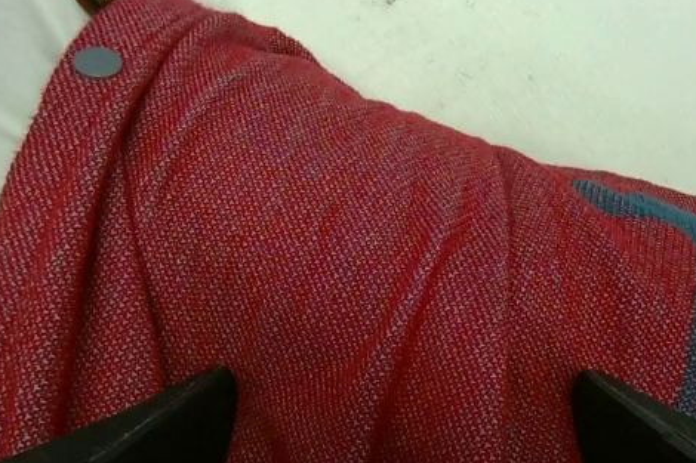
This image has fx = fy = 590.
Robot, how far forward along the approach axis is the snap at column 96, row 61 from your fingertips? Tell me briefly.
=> Roughly 73 mm ahead of the tips.
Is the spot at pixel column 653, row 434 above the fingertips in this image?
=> No.
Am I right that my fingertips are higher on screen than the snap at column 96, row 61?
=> No.
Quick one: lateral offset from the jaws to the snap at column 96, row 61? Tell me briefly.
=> Roughly 83 mm left for the snap at column 96, row 61.
